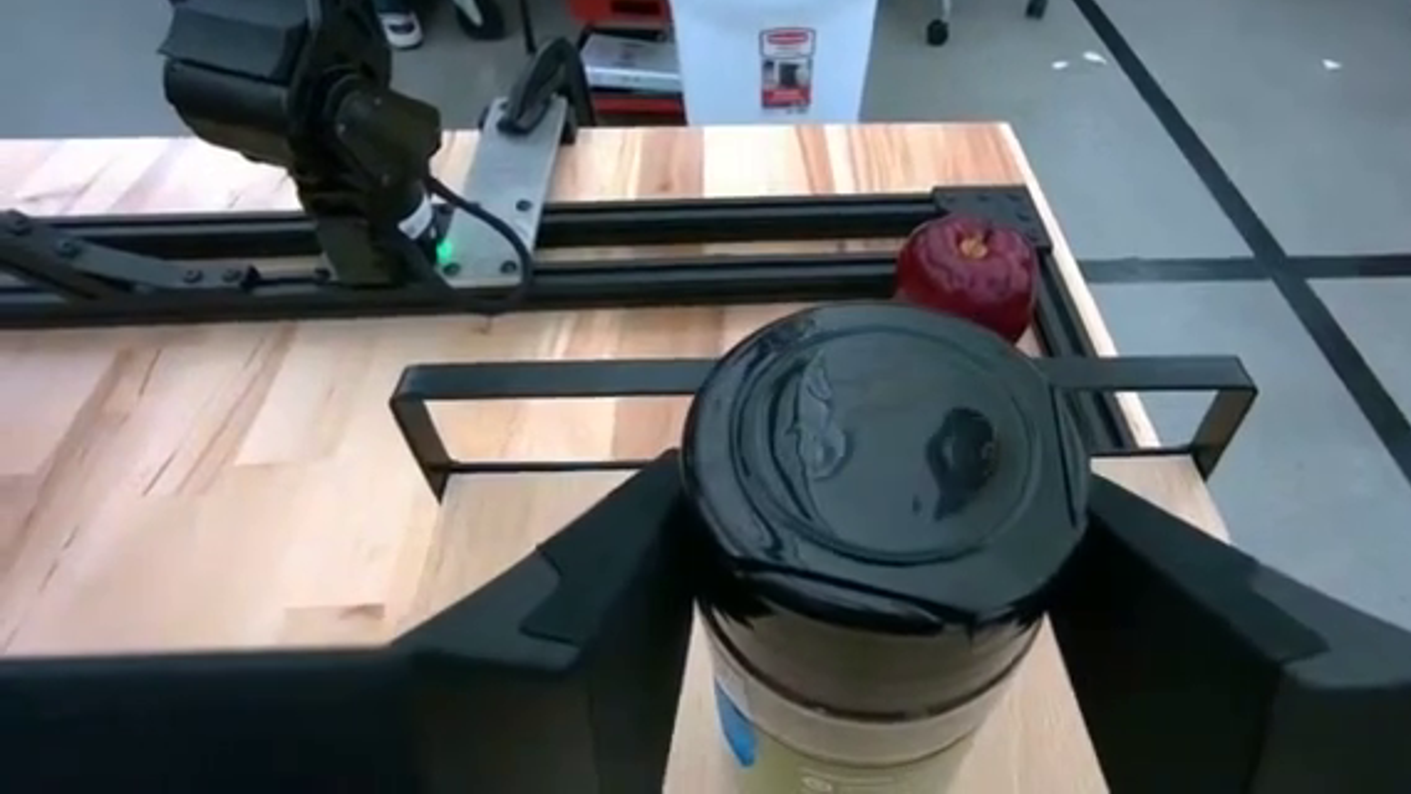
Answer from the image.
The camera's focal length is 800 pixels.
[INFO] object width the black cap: 4 centimeters
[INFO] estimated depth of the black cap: 8 centimeters
